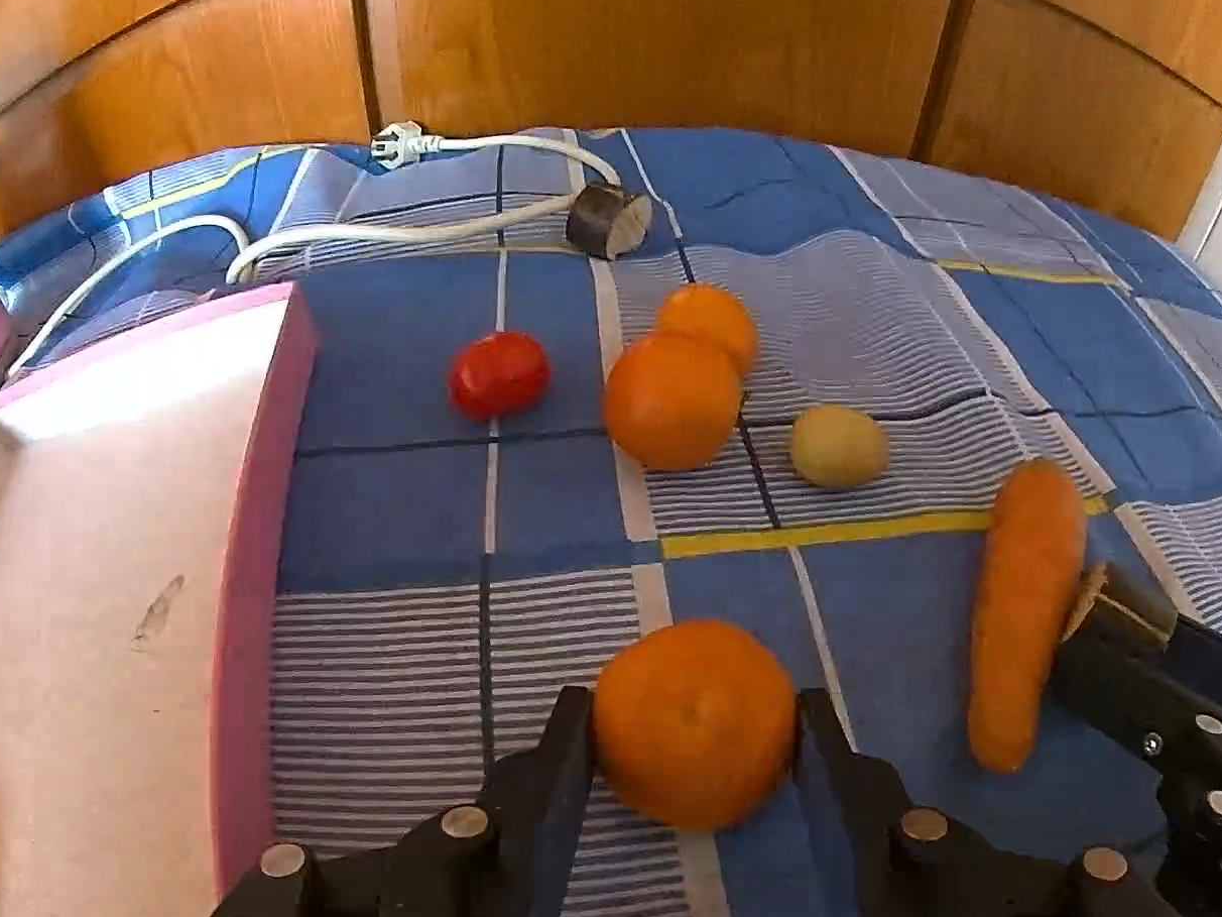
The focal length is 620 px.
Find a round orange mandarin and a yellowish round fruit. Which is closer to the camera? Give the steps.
Round orange mandarin: pixel (694, 724), depth ~ 10.3 cm
Yellowish round fruit: pixel (838, 445), depth ~ 16.7 cm
Comparison: 10.3 < 16.7
Answer: round orange mandarin
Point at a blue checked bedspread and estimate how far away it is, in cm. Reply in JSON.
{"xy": [999, 324], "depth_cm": 24.7}
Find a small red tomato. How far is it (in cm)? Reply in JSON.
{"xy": [497, 374], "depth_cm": 17.0}
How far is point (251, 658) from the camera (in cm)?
11.2
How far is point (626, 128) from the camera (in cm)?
33.7
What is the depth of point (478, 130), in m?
0.317
